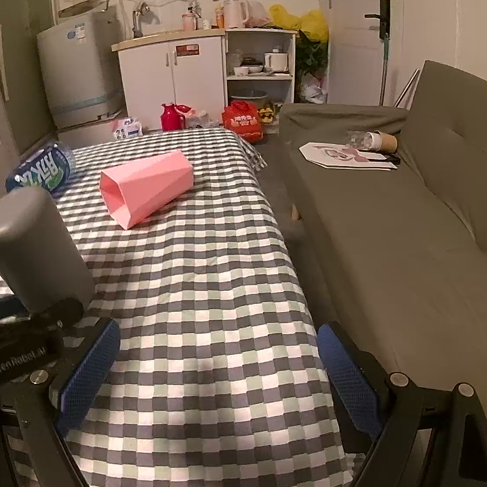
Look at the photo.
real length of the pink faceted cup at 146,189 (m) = 0.110
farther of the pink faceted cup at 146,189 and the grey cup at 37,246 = pink faceted cup
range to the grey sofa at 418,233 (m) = 0.546
